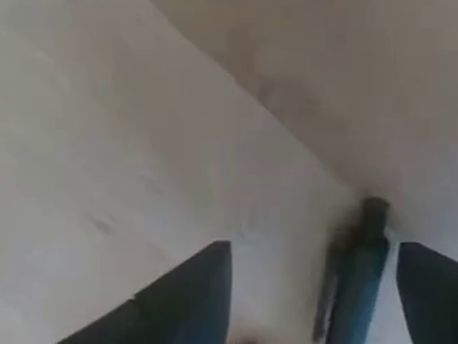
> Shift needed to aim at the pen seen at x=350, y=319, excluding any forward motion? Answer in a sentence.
0.007 m to the right and 0.013 m down should do it.
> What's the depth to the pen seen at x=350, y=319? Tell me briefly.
Around 0.112 m.
